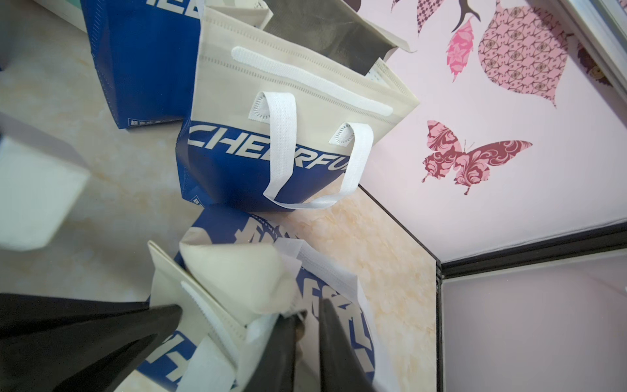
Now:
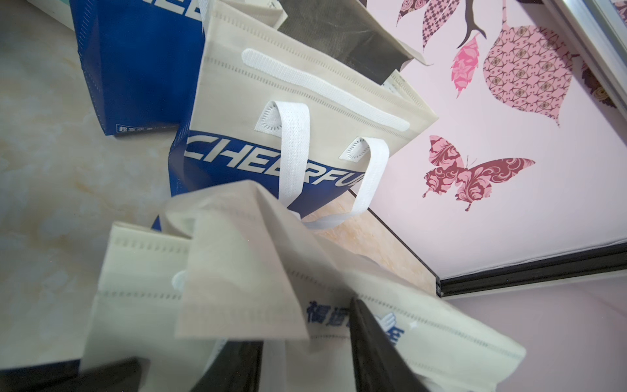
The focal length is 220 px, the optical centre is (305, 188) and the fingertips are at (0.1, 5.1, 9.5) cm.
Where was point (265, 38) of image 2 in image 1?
[250, 36]
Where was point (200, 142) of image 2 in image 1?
[200, 131]
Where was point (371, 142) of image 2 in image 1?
[355, 127]
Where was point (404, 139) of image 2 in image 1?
[389, 124]
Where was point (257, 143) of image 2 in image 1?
[252, 131]
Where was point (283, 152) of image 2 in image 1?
[272, 137]
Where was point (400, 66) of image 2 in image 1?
[384, 54]
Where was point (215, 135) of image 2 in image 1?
[213, 124]
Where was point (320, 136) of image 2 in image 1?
[309, 123]
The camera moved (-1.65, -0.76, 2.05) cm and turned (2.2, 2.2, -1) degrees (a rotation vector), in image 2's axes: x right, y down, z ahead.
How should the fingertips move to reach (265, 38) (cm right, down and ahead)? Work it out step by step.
In image 1: (250, 36)
Lens distortion: small
With the camera's turn undone = (250, 36) rotated by (-2.2, -2.2, 1) degrees = (245, 46)
Disparity in x = 245 − 265 = -20 px
Pixels from centre = 245 − 305 = -60 px
Depth = (focal length × move right − pixels from centre × move ahead) / disparity = (220 × (-1.65) − (-60) × 2.05) / (-20) = (-363 − (-123)) / (-20) = -240 / (-20) = 12.0 cm
Right of the camera ≈ -2.2 cm
Down from the camera ≈ -7.6 cm
From the fingertips = (right, down, depth) − fingertips = (-2.2, -7.6, 12.0) − (0.1, 5.1, 9.5) = (-2.3, -12.7, 2.5) cm
Between the fingers? no
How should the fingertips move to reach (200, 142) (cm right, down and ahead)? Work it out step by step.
In image 1: (200, 131)
Lens distortion: small
With the camera's turn undone = (200, 131) rotated by (-2.2, -2.2, 1) degrees = (191, 137)
Disparity in x = 191 − 200 = -9 px, too small to triangulate
Depth ≈ 17.7 cm
Right of the camera ≈ -8.5 cm
Down from the camera ≈ -3.5 cm
From the fingertips = (right, down, depth) − fingertips = (-8.5, -3.5, 17.7) − (0.1, 5.1, 9.5) = (-8.6, -8.6, 8.2) cm
Between the fingers? no
